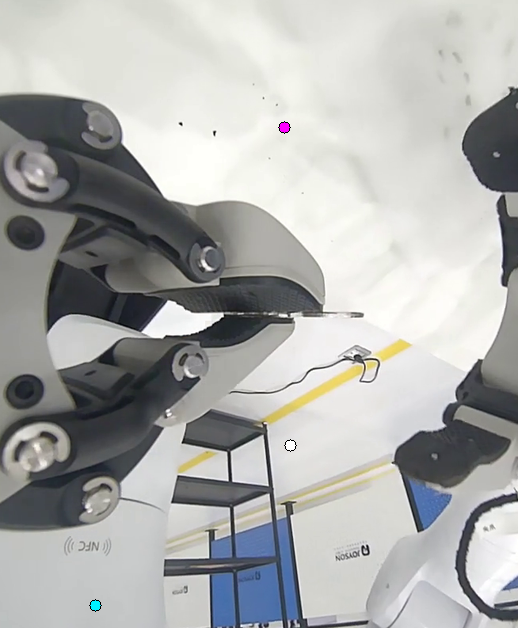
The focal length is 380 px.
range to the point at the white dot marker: 297 cm
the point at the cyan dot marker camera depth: 30 cm
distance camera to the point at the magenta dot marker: 25 cm
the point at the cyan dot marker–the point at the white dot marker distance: 282 cm
